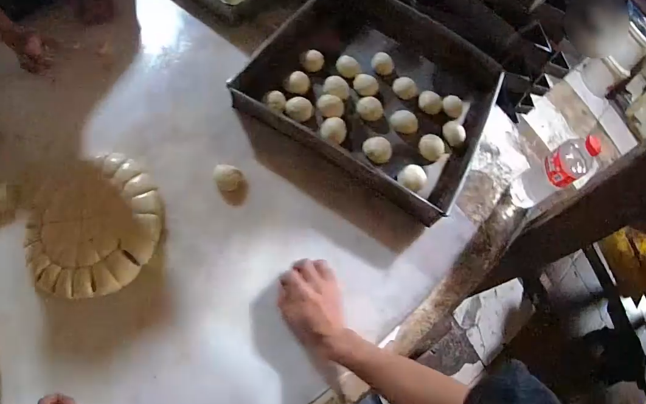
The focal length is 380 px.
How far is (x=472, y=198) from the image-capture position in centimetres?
65.5

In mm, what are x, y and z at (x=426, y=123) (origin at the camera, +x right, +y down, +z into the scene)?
(201, -151, 693)

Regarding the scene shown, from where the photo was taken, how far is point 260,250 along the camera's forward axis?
1.826ft

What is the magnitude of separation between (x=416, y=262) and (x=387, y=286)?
2.59 inches

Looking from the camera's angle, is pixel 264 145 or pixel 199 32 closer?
pixel 264 145

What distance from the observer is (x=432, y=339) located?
141.5 centimetres

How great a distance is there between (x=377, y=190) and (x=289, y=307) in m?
0.229

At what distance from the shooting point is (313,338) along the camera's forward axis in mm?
482

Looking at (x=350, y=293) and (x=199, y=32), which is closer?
(x=350, y=293)

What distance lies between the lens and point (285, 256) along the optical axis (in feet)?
1.827

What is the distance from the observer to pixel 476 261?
23.96 inches

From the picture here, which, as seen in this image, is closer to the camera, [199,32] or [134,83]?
[134,83]

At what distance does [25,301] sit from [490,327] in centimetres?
165.2

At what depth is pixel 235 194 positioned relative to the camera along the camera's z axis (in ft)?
1.920

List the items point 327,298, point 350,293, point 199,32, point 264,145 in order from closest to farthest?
point 327,298 < point 350,293 < point 264,145 < point 199,32

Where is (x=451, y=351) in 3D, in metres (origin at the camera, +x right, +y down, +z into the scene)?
(0.556, 0.603, 1.408)

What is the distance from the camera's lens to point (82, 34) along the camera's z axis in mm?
666

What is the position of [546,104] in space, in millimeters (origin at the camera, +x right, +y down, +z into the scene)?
(1377, -606, 1924)

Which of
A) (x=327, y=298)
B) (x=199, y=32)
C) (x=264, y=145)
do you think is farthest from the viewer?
(x=199, y=32)

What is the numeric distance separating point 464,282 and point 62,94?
2.819 feet

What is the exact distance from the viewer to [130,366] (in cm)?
47.5

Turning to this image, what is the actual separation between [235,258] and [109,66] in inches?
19.78

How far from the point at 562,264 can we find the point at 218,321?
1.713m
